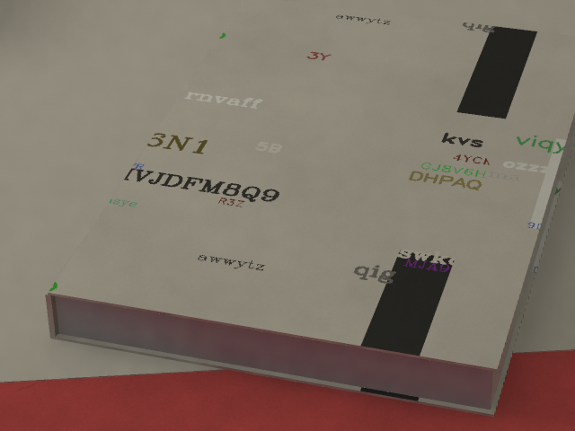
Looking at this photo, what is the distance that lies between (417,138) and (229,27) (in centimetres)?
11.6

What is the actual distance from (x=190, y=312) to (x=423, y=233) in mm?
90

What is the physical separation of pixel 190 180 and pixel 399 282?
0.096 m

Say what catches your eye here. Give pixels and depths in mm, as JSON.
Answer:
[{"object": "book", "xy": [338, 206], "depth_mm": 613}]

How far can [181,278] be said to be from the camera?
22.81 inches

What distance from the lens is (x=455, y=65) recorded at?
2.283 ft

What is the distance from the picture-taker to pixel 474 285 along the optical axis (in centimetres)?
57.4

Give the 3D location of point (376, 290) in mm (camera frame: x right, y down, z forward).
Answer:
(30, 25, 572)

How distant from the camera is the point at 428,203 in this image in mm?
615

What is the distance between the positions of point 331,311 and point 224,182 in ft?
0.281

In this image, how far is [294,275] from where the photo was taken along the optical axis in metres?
0.580

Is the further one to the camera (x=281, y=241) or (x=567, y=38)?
(x=567, y=38)

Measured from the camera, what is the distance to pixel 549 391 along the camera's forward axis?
55.9 centimetres

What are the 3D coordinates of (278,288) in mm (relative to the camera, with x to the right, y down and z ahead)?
(-3, 24, 574)

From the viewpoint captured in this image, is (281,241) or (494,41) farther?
(494,41)

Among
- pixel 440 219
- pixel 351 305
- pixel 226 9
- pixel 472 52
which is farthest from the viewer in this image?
pixel 226 9

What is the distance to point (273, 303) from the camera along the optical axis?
1.862 feet

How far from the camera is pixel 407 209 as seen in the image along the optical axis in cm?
61.1
